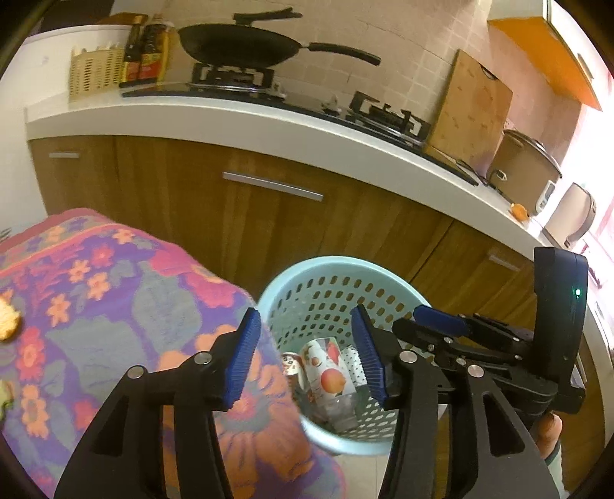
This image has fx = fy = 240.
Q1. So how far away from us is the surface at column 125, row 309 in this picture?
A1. 13.8 cm

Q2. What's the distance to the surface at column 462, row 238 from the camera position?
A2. 35.9 cm

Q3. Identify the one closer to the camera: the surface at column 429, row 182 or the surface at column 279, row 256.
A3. the surface at column 429, row 182

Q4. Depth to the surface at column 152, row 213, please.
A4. 36.2 cm

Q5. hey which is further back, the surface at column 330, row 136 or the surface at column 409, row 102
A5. the surface at column 409, row 102

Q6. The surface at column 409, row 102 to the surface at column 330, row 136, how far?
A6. 66.8 cm

